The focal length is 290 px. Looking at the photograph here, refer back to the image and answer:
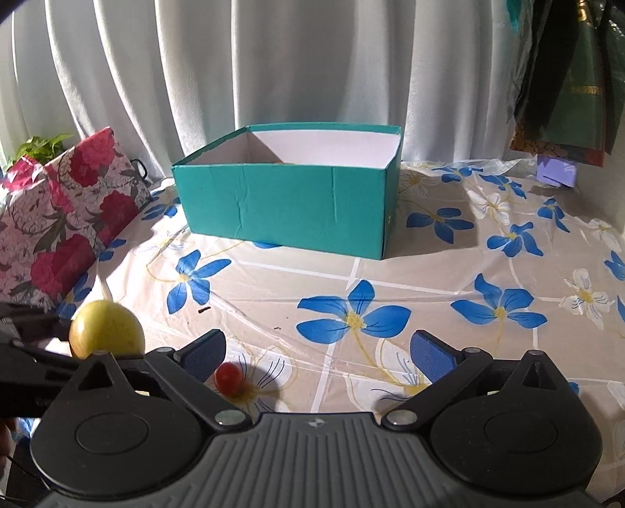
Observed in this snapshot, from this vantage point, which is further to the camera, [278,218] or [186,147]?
[186,147]

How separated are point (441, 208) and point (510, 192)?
0.625 ft

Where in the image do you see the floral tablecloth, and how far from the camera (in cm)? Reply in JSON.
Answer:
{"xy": [430, 281], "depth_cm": 29.7}

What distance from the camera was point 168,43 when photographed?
382 millimetres

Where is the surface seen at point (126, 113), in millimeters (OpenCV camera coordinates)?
(-450, -355, 515)

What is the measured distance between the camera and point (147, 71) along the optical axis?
1.491 feet

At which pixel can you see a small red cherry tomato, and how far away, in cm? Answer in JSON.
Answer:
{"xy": [229, 376], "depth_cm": 20.7}

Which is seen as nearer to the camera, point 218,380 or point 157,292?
point 218,380

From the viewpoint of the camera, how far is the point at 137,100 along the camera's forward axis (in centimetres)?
46.9

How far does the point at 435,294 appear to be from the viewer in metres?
0.28

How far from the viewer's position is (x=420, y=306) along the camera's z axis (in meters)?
0.27

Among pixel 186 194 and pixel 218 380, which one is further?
pixel 186 194

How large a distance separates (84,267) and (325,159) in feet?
1.48

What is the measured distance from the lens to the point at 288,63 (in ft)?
1.48

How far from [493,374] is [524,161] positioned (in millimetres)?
632

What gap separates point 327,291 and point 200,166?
216 millimetres

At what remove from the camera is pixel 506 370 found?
7.3 centimetres

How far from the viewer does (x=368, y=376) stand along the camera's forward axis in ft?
0.72

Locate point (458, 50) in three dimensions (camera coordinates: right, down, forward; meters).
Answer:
(0.268, -0.401, 0.391)
